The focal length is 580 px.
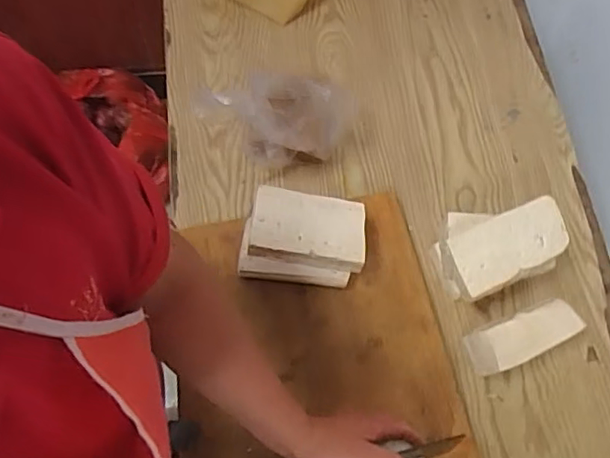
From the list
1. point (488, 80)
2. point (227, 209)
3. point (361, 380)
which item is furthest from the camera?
point (488, 80)

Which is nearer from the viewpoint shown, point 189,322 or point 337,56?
point 189,322

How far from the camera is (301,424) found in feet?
1.777

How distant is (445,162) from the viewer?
83.9 centimetres

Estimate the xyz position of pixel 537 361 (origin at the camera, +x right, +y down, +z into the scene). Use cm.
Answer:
(29.4, 16.8, 73.8)

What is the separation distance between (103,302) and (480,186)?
63.5cm

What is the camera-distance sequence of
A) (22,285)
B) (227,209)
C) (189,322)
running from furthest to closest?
(227,209)
(189,322)
(22,285)

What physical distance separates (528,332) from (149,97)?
1159 millimetres

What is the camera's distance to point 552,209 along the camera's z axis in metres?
0.695

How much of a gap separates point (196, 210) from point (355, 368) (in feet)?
1.027

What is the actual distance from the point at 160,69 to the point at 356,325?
1.039 metres

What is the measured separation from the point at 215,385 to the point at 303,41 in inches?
22.50

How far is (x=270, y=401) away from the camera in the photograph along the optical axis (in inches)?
20.75

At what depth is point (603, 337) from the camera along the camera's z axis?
0.749 meters

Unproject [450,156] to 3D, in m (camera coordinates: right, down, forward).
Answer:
(0.210, -0.104, 0.840)

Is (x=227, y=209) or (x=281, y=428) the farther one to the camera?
(x=227, y=209)

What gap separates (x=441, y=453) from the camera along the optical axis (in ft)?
2.195

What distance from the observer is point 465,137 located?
0.850 m

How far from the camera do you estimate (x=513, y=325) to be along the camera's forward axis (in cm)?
67.5

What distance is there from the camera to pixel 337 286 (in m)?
0.723

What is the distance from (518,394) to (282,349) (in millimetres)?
298

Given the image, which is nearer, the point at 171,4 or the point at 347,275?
the point at 347,275

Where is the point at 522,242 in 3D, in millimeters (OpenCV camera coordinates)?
(257, 16, 685)
